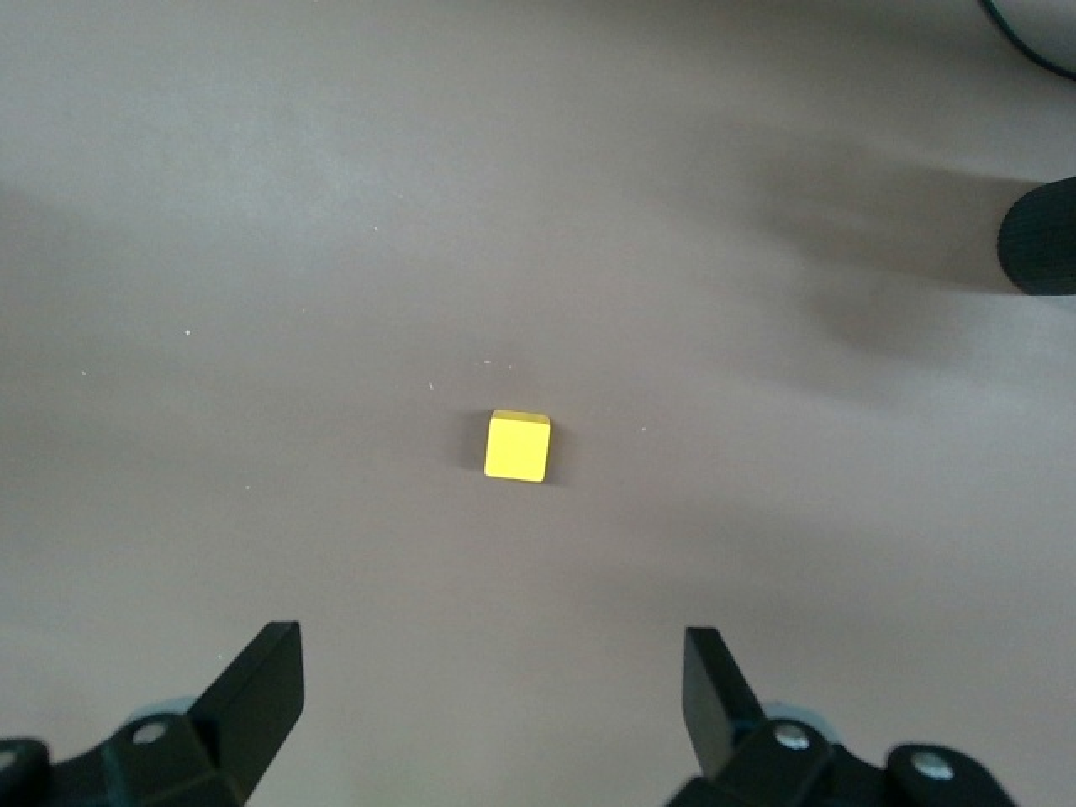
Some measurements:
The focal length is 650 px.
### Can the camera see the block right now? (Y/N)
Y

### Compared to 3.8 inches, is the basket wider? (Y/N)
basket not visible

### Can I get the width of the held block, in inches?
not in view

